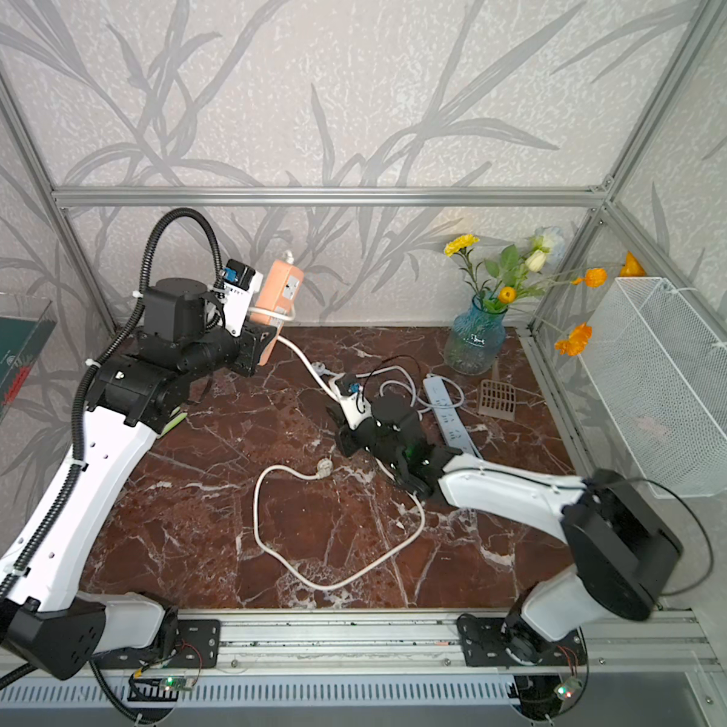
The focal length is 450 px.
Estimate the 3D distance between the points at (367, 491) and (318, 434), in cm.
16.7
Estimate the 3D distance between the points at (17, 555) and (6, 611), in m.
0.044
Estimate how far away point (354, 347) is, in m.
1.185
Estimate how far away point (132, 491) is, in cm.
92.9
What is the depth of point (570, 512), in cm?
46.5
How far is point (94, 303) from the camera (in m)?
1.158
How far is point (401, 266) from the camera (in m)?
1.136
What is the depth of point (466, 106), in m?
0.853
